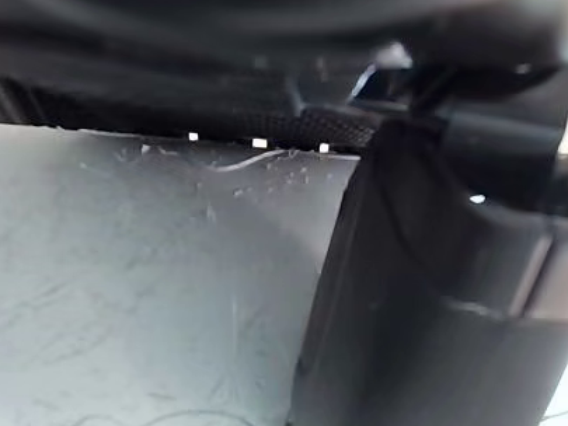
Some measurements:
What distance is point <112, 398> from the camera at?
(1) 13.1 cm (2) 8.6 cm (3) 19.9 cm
2
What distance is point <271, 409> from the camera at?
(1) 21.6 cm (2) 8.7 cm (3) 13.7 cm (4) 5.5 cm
2
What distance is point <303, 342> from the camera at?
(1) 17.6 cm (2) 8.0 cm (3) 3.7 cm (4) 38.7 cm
2
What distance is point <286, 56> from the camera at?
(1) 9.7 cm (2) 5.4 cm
2
